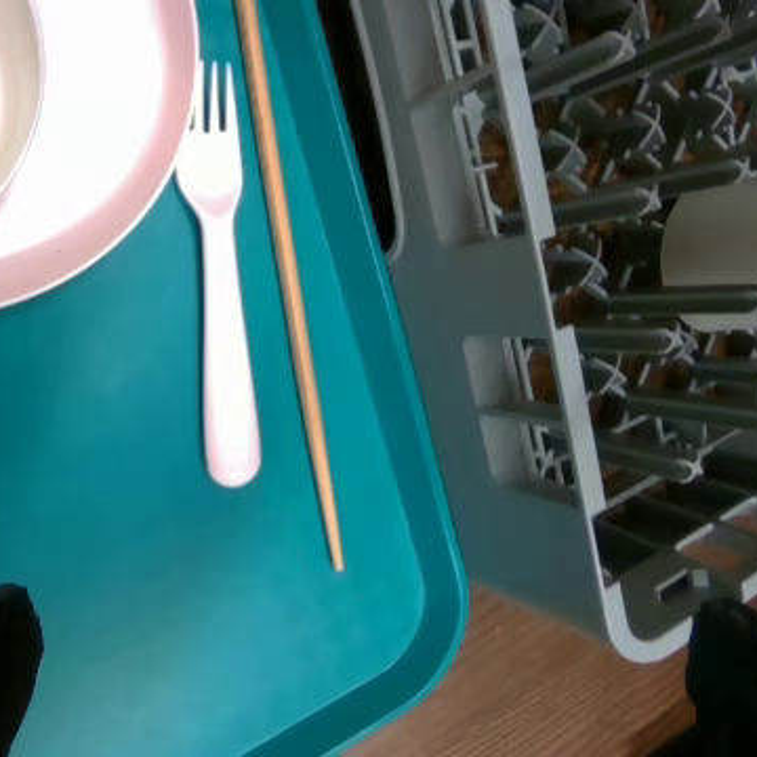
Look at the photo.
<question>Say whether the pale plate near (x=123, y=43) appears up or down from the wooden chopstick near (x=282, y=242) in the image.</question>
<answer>up</answer>
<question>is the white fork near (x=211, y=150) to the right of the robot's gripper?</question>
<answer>no</answer>
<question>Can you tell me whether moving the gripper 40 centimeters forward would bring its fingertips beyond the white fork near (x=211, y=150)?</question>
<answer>yes</answer>
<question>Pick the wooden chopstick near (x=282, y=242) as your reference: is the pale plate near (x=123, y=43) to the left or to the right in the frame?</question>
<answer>left</answer>
